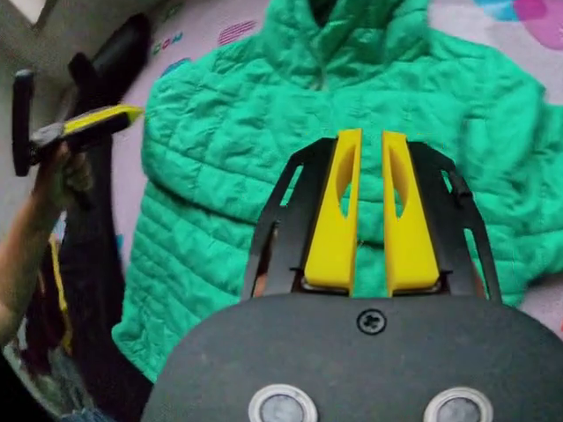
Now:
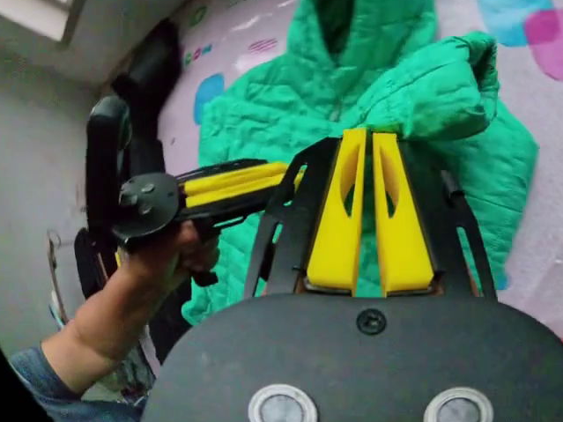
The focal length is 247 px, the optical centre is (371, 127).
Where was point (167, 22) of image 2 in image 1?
[141, 16]
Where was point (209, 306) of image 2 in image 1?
[144, 330]
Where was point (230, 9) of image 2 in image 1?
[208, 1]
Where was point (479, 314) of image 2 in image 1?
on the gripper
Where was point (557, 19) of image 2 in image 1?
[543, 2]
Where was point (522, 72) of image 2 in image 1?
[519, 43]
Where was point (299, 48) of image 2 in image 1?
[279, 16]
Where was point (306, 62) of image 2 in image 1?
[286, 30]
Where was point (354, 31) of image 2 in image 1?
out of view
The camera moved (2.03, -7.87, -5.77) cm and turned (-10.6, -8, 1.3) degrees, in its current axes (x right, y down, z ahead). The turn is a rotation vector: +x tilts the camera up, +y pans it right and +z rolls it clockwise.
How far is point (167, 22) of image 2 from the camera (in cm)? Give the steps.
In image 1: (141, 16)
Lens distortion: too large to triangulate
Depth ~ 56.5 cm
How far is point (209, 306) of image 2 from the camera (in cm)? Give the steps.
In image 1: (144, 330)
Lens distortion: too large to triangulate
Depth ~ 31.1 cm
